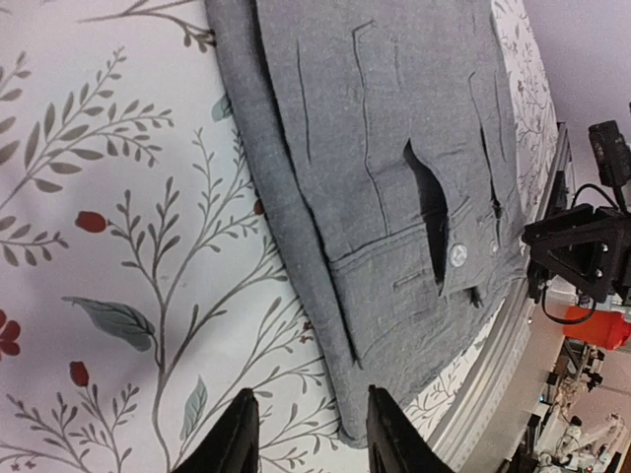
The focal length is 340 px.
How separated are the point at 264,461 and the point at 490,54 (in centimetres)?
30.2

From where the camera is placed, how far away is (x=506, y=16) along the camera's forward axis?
10.25 inches

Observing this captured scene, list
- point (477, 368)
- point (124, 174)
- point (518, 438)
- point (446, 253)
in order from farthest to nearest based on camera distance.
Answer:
point (518, 438) → point (477, 368) → point (446, 253) → point (124, 174)

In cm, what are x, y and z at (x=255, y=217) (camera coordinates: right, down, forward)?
(-2.0, -0.5, 11.8)

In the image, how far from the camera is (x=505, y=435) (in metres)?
0.417

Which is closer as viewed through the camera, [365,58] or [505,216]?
[365,58]

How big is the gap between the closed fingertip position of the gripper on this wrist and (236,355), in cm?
3.8

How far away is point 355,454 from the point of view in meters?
0.172

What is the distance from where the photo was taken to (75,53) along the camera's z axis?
7.3 cm

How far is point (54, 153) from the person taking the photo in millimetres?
75

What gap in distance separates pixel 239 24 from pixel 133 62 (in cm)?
3.7

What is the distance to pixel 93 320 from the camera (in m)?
0.086

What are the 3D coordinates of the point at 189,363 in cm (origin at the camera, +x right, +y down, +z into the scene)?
(-4.3, 4.6, 10.7)

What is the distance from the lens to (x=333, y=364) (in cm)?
13.5

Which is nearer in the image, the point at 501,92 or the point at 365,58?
the point at 365,58

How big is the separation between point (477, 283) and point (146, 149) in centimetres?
18.6

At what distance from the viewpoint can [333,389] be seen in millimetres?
154

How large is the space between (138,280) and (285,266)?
55mm

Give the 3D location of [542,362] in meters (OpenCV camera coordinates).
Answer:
(0.434, 0.246, 0.500)

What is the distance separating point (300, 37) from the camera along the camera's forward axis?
0.360ft

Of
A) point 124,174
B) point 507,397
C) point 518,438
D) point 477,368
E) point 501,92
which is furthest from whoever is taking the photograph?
point 518,438

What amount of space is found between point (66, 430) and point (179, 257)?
0.075 meters

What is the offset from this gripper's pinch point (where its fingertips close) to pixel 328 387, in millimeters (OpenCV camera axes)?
(8, 24, 57)

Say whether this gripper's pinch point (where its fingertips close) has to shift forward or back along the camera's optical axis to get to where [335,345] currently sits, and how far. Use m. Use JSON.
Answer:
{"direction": "forward", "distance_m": 0.039}

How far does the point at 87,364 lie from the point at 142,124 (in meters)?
0.077

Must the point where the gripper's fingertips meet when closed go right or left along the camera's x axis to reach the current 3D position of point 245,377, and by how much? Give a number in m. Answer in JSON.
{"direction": "left", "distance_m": 0.026}

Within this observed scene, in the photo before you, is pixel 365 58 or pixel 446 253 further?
pixel 446 253
